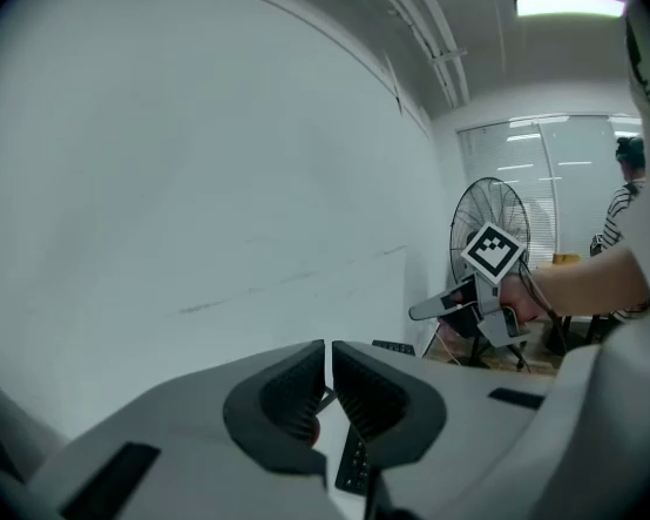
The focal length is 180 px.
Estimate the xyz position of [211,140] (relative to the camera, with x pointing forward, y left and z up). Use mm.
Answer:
(281, 232, 242)

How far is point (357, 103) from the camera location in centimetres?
60.2

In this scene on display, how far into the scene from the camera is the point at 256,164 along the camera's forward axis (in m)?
0.353

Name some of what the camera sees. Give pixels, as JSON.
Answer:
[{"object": "glazed partition", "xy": [550, 186]}, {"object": "long ceiling light panel", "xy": [568, 5]}]

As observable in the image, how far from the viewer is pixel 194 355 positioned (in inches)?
10.91

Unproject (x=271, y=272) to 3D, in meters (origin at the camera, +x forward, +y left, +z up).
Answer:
(0.395, 0.122, -0.030)

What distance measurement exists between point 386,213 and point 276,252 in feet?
1.827

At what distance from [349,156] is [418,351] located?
53.28 inches

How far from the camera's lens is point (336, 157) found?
523 millimetres

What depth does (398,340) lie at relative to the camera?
34.72 inches

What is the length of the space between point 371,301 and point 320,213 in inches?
15.74

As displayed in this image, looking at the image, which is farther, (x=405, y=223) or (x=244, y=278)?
(x=405, y=223)

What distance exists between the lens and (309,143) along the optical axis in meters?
0.448

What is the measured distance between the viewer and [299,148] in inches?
16.83

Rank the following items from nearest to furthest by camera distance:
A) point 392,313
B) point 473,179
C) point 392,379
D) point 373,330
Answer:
1. point 392,379
2. point 373,330
3. point 392,313
4. point 473,179

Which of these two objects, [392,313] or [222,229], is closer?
[222,229]

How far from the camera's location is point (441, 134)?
1.605 m

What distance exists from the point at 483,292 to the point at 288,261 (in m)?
0.388
